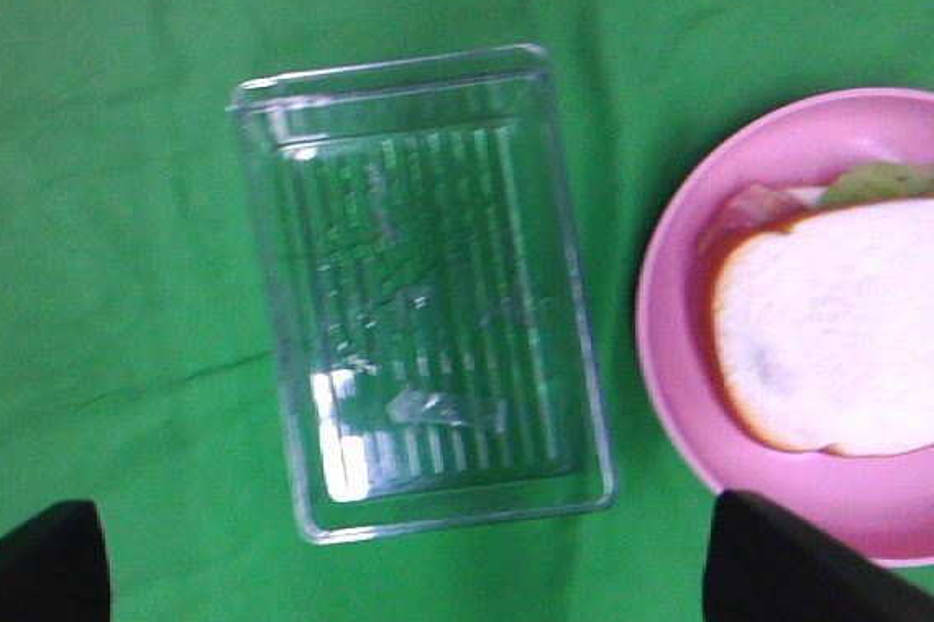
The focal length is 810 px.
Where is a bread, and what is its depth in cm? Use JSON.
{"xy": [823, 292], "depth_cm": 35.1}
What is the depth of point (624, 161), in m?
0.383
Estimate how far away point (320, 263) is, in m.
0.385
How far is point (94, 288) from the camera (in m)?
0.388
